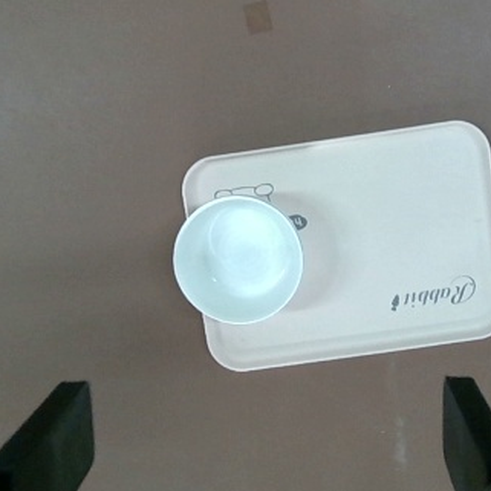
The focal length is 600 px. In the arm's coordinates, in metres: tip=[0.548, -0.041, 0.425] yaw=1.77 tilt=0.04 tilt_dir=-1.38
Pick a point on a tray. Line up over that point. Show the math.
Tray: pixel (392, 208)
Spot straight below the gripper: (316, 190)
Gap right in the image ≈ 0.074 m
Gap up in the image ≈ -0.020 m
Image right, in the arm's axes = (cos(yaw), sin(yaw)) = (cos(1.77), sin(1.77)) = (-0.198, 0.980)
Image up, in the arm's axes = (-sin(yaw), cos(yaw)) = (-0.980, -0.198)
Move = gap right · image right + gap up · image up = 0.074 · (-0.198, 0.980) + (-0.020) · (-0.980, -0.198) = (0.005, 0.076) m
Target = tip + move = (0.548, -0.041) + (0.005, 0.076) = (0.553, 0.035) m
Length of the move = √(0.005² + 0.076²) = 0.076 m
Already lined up (within 0.02 m)? 0.076 ≥ 0.02, so no
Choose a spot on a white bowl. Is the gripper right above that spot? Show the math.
White bowl: pixel (236, 247)
Spot straight below the gripper: (316, 190)
Gap right in the image ≈ -0.079 m
Gap up in the image ≈ -0.052 m
Image right, in the arm's axes = (cos(yaw), sin(yaw)) = (cos(1.77), sin(1.77)) = (-0.198, 0.980)
Image up, in the arm's axes = (-sin(yaw), cos(yaw)) = (-0.980, -0.198)
Move = gap right · image right + gap up · image up = -0.079 · (-0.198, 0.980) + (-0.052) · (-0.980, -0.198) = (0.067, -0.067) m
Target = tip + move = (0.548, -0.041) + (0.067, -0.067) = (0.615, -0.108) m
Length of the move = √(0.067² + (-0.067)²) = 0.095 m
Lined up (within 0.02 m)? 0.095 ≥ 0.02, so no
